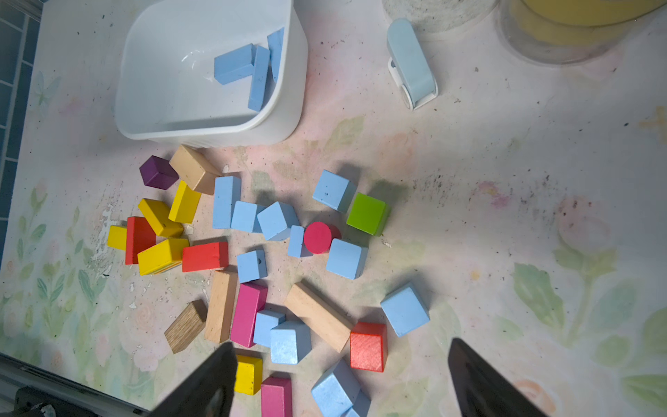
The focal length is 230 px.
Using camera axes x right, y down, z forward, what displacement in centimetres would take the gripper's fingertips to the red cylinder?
(-1.7, -3.1, 13.4)
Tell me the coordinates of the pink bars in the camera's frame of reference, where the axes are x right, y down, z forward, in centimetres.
(-10.1, 10.3, 26.4)
